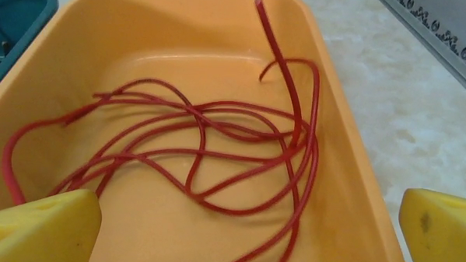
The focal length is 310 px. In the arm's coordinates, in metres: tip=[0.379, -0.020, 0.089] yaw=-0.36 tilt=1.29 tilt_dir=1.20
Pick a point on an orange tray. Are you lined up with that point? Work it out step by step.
Orange tray: pixel (192, 35)
Spot straight below the gripper: below the picture
Offset right in the picture ≈ -0.045 m
Offset up in the picture ≈ 0.173 m
Picture right, in the arm's axes = (cos(yaw), sin(yaw)) = (cos(-0.36), sin(-0.36)) = (0.936, -0.352)
Picture up, in the arm's axes = (-sin(yaw), cos(yaw)) = (0.352, 0.936)
Move = offset right × picture right + offset up × picture up = -0.045 × (0.936, -0.352) + 0.173 × (0.352, 0.936) = (0.019, 0.178) m
New position = tip + move = (0.379, -0.020) + (0.019, 0.178) = (0.398, 0.158) m
Length of the move = √(0.019² + 0.178²) = 0.179 m
Lined up (within 0.02 m)? 0.179 ≥ 0.02, so no
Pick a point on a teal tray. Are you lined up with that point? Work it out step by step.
Teal tray: pixel (28, 2)
Spot straight below the gripper: below the picture
Offset right in the picture ≈ -0.163 m
Offset up in the picture ≈ 0.165 m
Picture right, in the arm's axes = (cos(yaw), sin(yaw)) = (cos(-0.36), sin(-0.36)) = (0.936, -0.352)
Picture up, in the arm's axes = (-sin(yaw), cos(yaw)) = (0.352, 0.936)
Move = offset right × picture right + offset up × picture up = -0.163 × (0.936, -0.352) + 0.165 × (0.352, 0.936) = (-0.094, 0.212) m
New position = tip + move = (0.379, -0.020) + (-0.094, 0.212) = (0.285, 0.192) m
Length of the move = √((-0.094)² + 0.212²) = 0.232 m
Lined up (within 0.02 m)? 0.232 ≥ 0.02, so no
